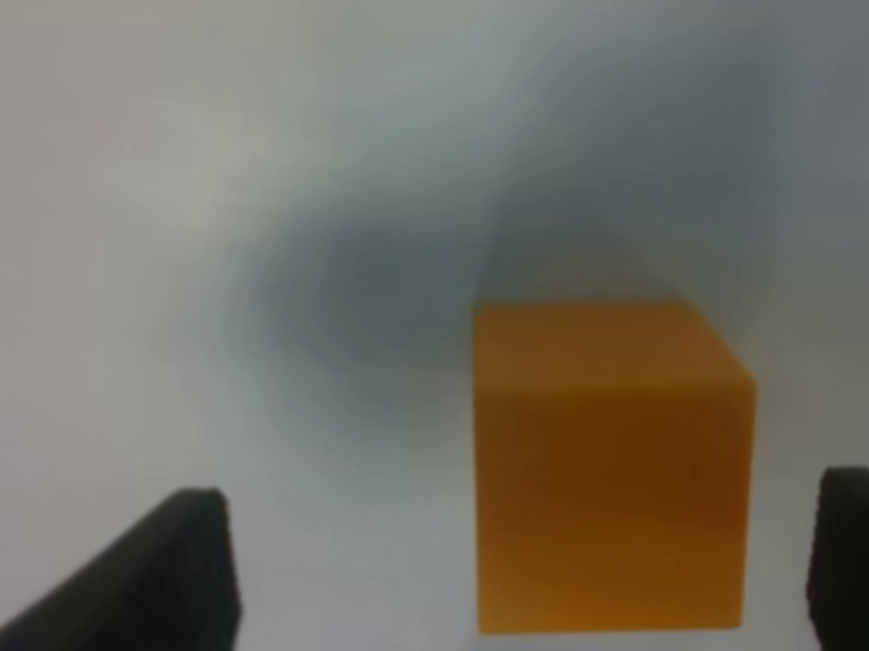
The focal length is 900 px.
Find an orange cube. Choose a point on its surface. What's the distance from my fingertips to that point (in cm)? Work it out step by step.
Where the fingertips would meet: pixel (513, 528), depth ≈ 12.0 cm
Orange cube: pixel (609, 462), depth ≈ 12.9 cm
Forward = object depth − fingertip depth = 12.9 − 12.0 = 0.9 cm
Right of the fingertips ≈ 1.4 cm
Down from the fingertips ≈ -0.7 cm
Total distance = √(forward² + right² + down²) = √(0.9² + 1.4² + (-0.7)²) = 1.8 cm
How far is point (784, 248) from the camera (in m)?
0.163
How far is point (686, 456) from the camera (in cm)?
12.9
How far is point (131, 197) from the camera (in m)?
0.159
